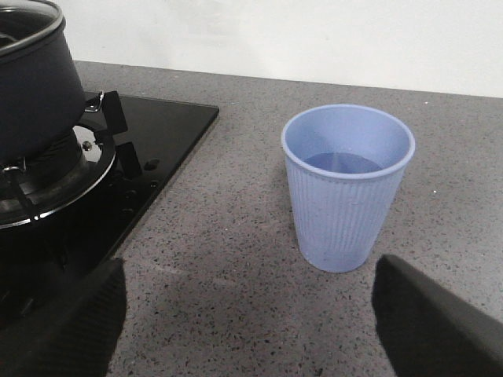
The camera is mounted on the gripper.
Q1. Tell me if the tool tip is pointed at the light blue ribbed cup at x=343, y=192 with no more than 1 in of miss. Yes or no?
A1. no

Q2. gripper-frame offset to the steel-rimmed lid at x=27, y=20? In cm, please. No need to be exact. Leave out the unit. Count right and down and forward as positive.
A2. (-21, -8, 29)

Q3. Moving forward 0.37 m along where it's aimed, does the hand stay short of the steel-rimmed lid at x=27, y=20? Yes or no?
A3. no

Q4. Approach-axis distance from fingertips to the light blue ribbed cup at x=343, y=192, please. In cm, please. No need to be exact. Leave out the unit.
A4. 11

